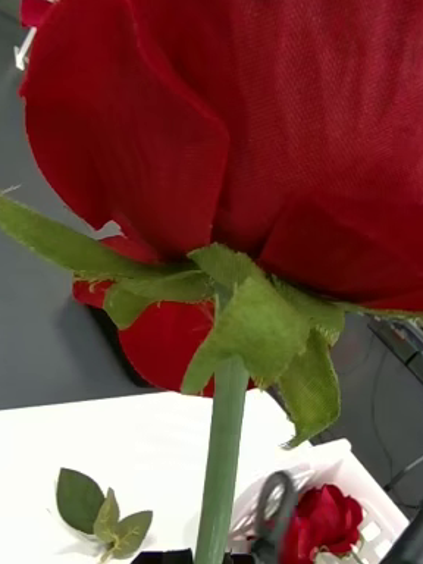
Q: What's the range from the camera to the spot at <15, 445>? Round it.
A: I'd estimate 0.57 m.
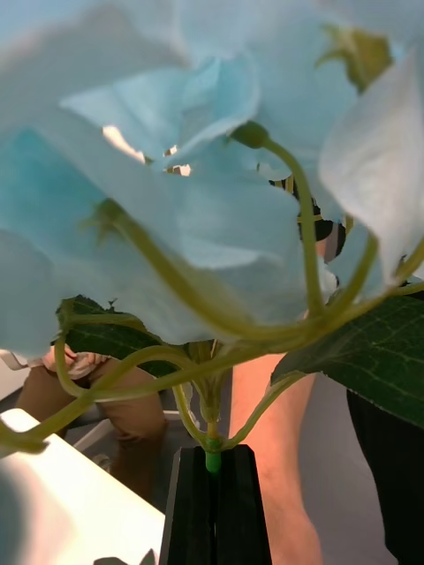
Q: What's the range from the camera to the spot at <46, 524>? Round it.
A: I'd estimate 0.59 m.
